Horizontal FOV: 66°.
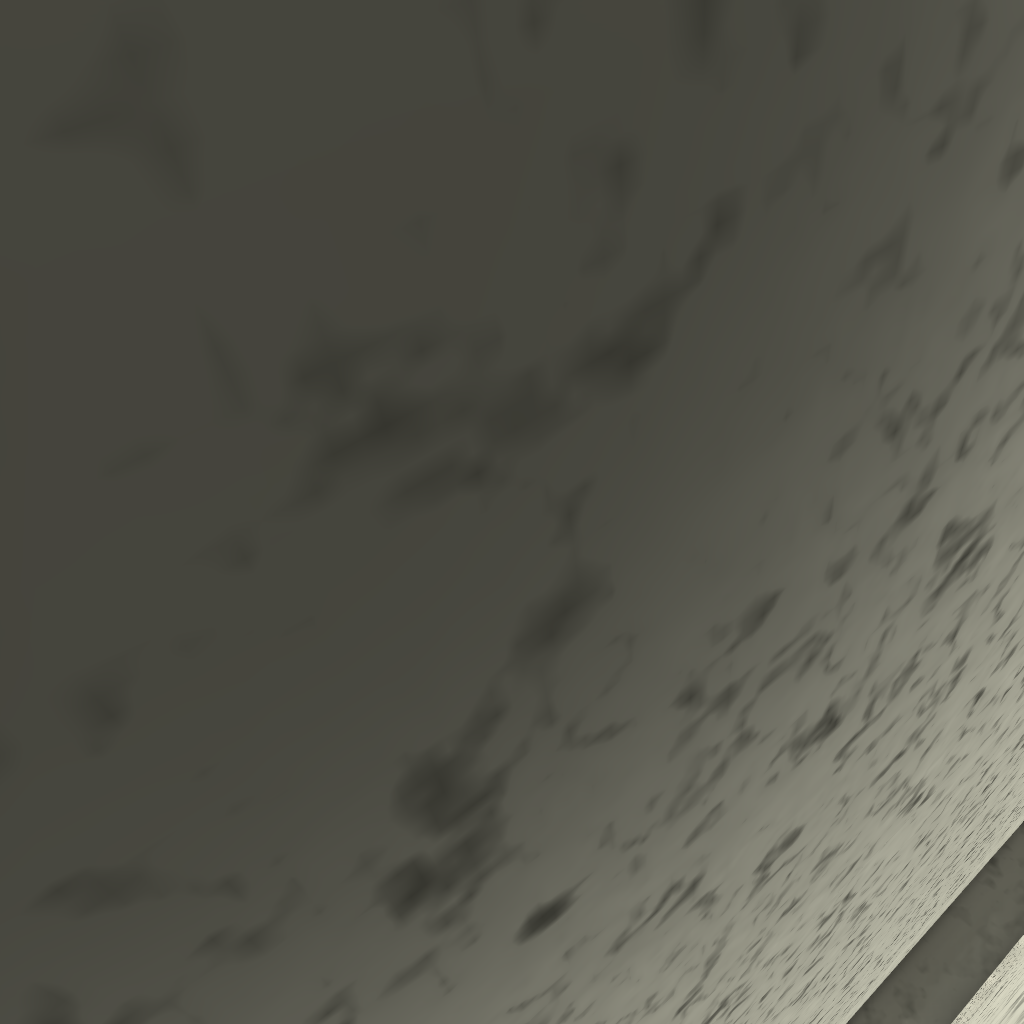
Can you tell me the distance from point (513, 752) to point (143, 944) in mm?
95

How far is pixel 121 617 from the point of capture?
0.12m

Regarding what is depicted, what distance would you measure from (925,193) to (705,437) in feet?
0.28

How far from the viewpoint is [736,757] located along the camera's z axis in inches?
12.88

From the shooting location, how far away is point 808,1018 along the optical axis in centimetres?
103.1

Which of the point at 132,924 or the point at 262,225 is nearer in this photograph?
the point at 262,225

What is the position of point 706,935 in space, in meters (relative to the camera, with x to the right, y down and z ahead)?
(0.113, 0.245, 0.452)

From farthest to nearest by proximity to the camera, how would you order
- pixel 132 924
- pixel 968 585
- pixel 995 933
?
pixel 995 933
pixel 968 585
pixel 132 924

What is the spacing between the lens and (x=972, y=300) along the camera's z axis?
246 millimetres

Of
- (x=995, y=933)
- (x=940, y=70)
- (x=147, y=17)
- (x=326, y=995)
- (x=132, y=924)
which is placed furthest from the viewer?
(x=995, y=933)

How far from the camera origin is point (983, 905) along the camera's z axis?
161.7 centimetres

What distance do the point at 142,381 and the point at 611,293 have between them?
0.09 m

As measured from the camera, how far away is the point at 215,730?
0.14 m

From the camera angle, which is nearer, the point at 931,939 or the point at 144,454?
the point at 144,454

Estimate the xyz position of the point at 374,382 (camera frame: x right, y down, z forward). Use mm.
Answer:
(-22, -21, 126)

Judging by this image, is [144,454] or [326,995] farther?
[326,995]

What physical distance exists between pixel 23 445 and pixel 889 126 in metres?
0.18

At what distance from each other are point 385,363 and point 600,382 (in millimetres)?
51

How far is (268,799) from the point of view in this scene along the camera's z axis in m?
0.16

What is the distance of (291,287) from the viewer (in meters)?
0.11

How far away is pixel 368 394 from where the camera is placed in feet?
0.41

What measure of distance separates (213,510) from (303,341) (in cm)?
2.9

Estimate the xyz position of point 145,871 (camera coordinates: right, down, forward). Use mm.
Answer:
(-70, 69, 150)
